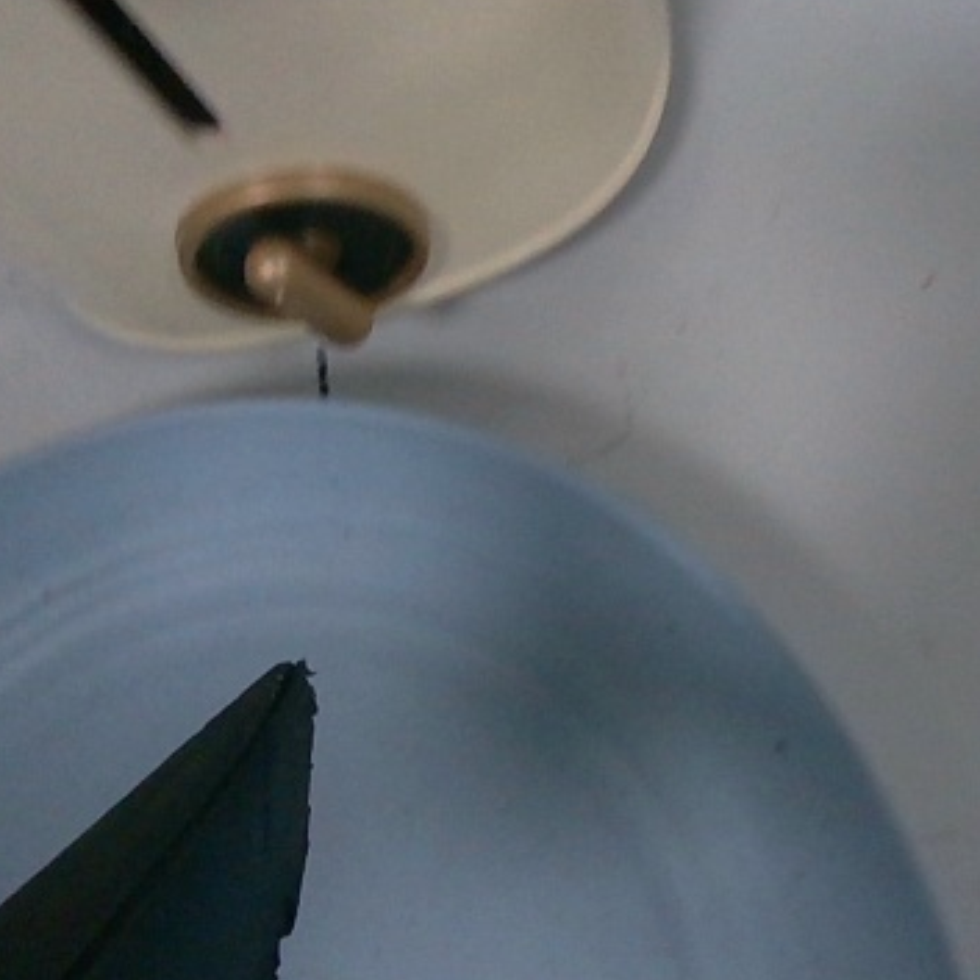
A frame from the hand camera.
Only counting the approach direction, the light blue plate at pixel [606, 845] is forward of the fingertip plane by 38mm.
The up/down offset of the light blue plate from the tool axis, in the gripper's frame, is 71mm down.
Taken left-right from the claw, the light blue plate is located 11mm left.
